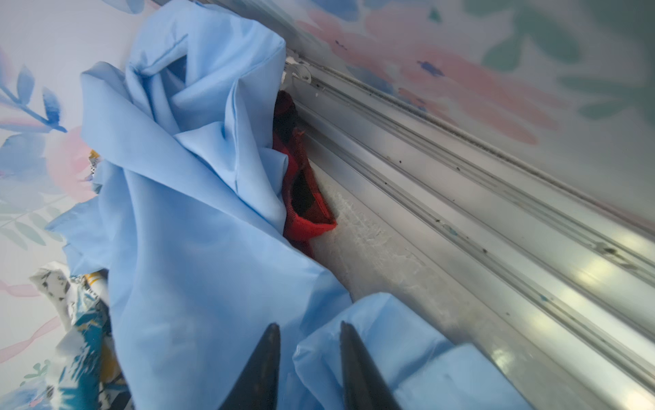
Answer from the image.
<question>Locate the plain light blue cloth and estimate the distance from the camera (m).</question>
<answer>(184, 185), 0.15 metres</answer>
